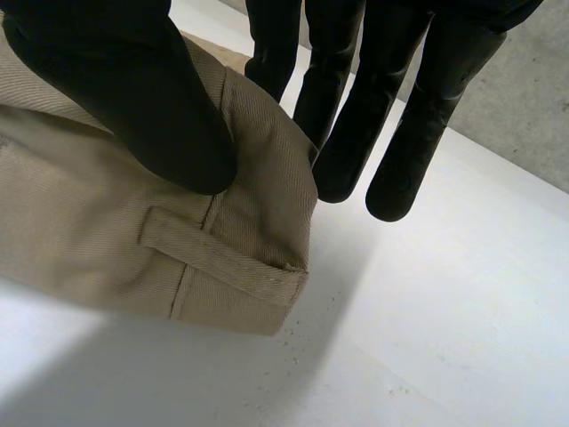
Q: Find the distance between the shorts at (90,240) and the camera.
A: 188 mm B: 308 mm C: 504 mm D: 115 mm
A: D: 115 mm
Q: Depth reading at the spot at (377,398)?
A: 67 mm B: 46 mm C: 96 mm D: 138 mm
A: D: 138 mm
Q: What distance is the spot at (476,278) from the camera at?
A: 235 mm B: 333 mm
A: A: 235 mm
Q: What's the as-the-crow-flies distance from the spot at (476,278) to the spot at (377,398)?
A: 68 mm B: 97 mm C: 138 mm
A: C: 138 mm
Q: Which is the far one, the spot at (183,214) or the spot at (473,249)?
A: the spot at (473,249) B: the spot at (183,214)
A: A: the spot at (473,249)
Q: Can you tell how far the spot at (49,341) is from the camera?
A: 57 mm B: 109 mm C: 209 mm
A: B: 109 mm
